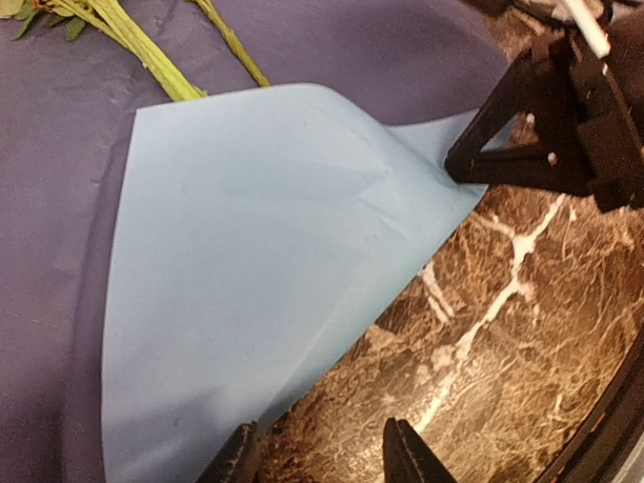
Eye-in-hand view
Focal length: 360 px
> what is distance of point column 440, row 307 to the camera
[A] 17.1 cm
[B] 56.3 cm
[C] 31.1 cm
A
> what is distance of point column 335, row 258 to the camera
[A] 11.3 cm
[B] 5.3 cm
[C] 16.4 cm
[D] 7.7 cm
C
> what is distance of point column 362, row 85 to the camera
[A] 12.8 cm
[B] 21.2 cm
B
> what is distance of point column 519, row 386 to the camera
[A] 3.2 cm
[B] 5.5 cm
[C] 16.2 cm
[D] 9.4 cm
C
